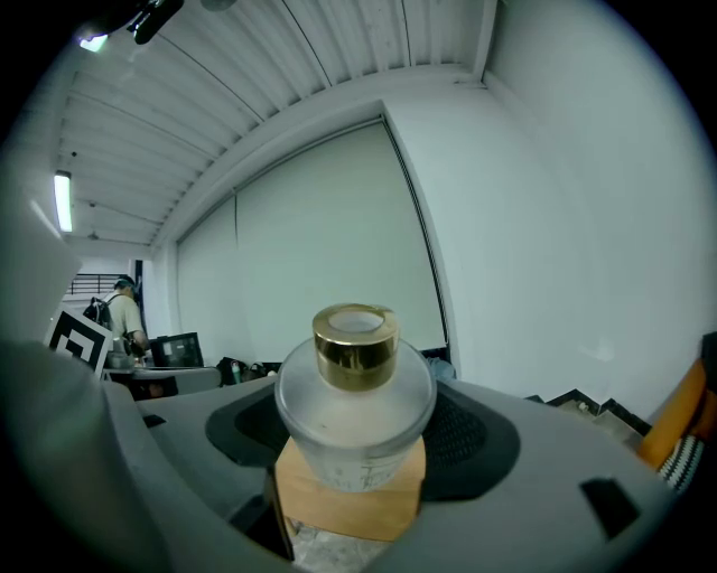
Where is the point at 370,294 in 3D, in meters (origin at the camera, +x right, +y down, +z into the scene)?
(0.085, 0.048, 1.200)

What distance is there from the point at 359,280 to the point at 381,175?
856 mm

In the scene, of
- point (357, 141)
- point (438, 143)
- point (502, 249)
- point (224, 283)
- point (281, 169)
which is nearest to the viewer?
point (502, 249)

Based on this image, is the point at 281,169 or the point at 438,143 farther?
the point at 281,169

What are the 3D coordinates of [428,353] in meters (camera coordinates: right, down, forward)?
(0.532, 0.493, 1.185)

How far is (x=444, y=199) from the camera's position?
88.0cm

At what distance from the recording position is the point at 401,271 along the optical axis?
1144mm

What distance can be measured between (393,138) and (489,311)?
152.1cm

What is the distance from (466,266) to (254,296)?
1.74 meters

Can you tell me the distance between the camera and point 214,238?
1718 millimetres

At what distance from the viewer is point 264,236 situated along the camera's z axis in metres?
1.47

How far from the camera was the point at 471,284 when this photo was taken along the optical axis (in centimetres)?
83.7

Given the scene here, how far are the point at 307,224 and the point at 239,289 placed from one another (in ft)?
3.30

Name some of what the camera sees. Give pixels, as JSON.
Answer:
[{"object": "jar", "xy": [353, 410]}, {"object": "shiny gold cap", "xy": [355, 344]}]

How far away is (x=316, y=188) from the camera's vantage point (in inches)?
52.50

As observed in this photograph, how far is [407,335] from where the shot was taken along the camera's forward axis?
112.6cm

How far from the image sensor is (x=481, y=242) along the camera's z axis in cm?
82.2

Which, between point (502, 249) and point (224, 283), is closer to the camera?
point (502, 249)
